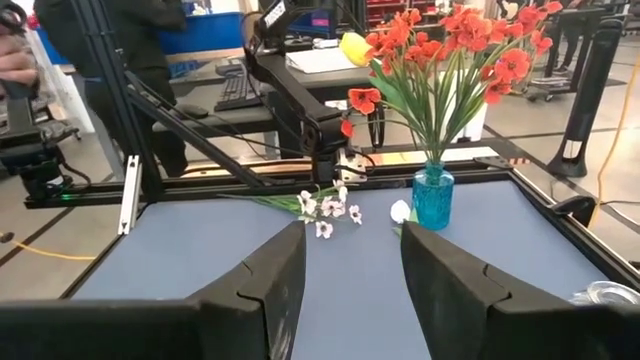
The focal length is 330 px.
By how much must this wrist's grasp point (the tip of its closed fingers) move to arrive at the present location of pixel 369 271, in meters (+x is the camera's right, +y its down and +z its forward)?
(0.053, 0.108, 0.343)

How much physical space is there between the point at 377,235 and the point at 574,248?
28.1 cm

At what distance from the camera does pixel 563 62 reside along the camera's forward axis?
3755mm

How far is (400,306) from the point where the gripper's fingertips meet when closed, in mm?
327

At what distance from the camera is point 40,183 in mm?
653

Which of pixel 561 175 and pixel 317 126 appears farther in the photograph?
pixel 561 175

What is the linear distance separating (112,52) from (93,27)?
0.04m

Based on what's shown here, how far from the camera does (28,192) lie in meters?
0.66

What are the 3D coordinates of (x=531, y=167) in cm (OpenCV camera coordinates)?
(163.7, -10.8, 252.8)

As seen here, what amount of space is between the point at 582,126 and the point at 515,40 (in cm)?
249.8

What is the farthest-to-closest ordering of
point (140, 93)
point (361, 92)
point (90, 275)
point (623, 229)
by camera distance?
1. point (623, 229)
2. point (140, 93)
3. point (90, 275)
4. point (361, 92)

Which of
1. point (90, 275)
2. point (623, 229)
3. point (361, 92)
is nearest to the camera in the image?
point (361, 92)

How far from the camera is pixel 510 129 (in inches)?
124.63

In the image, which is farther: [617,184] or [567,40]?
[567,40]

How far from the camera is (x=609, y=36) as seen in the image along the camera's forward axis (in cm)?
205.7

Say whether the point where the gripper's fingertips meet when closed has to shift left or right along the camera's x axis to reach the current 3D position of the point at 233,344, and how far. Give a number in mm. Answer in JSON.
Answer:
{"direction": "left", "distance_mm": 23}

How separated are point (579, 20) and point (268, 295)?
4.65m

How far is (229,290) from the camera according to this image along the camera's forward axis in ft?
0.20

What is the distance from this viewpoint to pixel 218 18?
1825mm

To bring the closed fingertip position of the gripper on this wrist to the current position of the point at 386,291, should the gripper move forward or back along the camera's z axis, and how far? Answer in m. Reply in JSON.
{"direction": "forward", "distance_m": 0.308}

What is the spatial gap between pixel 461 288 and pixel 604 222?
8.205 ft

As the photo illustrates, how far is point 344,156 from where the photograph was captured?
737mm

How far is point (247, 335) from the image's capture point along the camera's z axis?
0.05 metres

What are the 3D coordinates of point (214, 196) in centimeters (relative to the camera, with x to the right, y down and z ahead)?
(-22.5, 3.1, 65.9)

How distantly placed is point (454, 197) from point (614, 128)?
11.486 ft

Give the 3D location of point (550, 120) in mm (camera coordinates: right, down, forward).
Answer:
(2334, -626, 3296)

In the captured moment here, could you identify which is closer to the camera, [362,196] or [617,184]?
[362,196]
